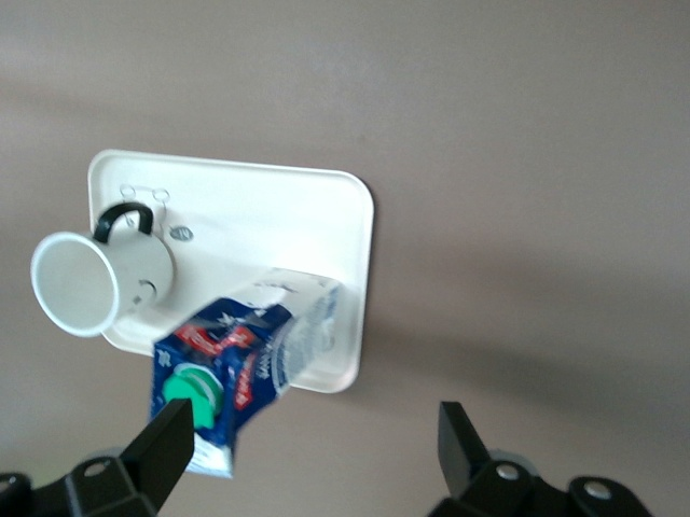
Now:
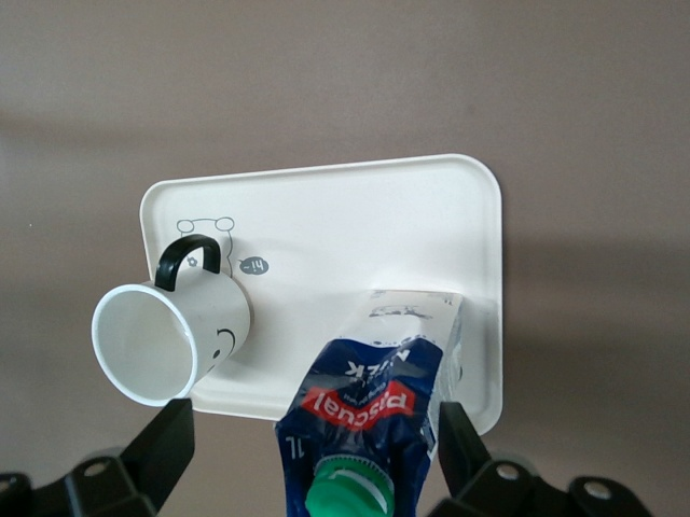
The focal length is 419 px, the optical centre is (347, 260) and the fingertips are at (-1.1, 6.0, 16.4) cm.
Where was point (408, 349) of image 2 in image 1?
[265, 310]
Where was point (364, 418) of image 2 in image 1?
[217, 348]
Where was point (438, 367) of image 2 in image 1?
[283, 325]
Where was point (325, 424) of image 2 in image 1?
[189, 348]
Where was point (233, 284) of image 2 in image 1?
[161, 246]
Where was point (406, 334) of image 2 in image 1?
[271, 300]
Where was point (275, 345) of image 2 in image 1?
[190, 301]
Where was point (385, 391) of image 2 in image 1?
[234, 332]
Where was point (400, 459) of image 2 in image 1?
[226, 371]
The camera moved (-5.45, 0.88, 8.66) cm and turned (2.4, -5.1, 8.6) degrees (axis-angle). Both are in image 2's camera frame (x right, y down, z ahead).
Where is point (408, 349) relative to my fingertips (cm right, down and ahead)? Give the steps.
Same point in image 1: (265, 310)
Lens distortion: small
With the camera's turn undone = (265, 310) rotated by (-2.4, 5.1, -8.6) degrees = (312, 336)
Parallax in x = 312 - 408 = -96 px
Pixels from centre = 312 - 347 = -35 px
Depth = (focal length * move right - pixels from centre * move ahead) / parallax = (419 * (-5.45) - (-35) * 8.66) / (-96) = (-2283.55 - (-303.1)) / (-96) = -1980.45 / (-96) = 20.6 cm
Right of the camera = (x - centre x) * depth / focal length = (408 - 347) * 20.6 / 419 = 3.0 cm
Down from the camera = (y - centre y) * depth / focal length = (349 - 260) * 20.6 / 419 = 4.4 cm
From the fingertips = (right, down, depth) - fingertips = (3.0, 4.4, 20.6) - (-1.1, 6.0, 16.4) = (4.1, -1.6, 4.2) cm
Between the fingers? no
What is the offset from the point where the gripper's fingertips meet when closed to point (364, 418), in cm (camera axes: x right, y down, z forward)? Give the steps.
Same point in image 1: (217, 348)
Lens distortion: small
With the camera's turn undone = (217, 348) rotated by (-2.4, 5.1, -8.6) degrees = (271, 380)
Parallax in x = 271 - 364 = -93 px
Pixels from centre = 271 - 347 = -76 px
Depth = (focal length * move right - pixels from centre * move ahead) / parallax = (419 * (-5.45) - (-76) * 8.66) / (-93) = (-2283.55 - (-658.16)) / (-93) = -1625.39 / (-93) = 17.5 cm
Right of the camera = (x - centre x) * depth / focal length = (364 - 347) * 17.5 / 419 = 0.7 cm
Down from the camera = (y - centre y) * depth / focal length = (418 - 260) * 17.5 / 419 = 6.6 cm
From the fingertips = (right, down, depth) - fingertips = (0.7, 6.6, 17.5) - (-1.1, 6.0, 16.4) = (1.8, 0.6, 1.1) cm
Between the fingers? maybe
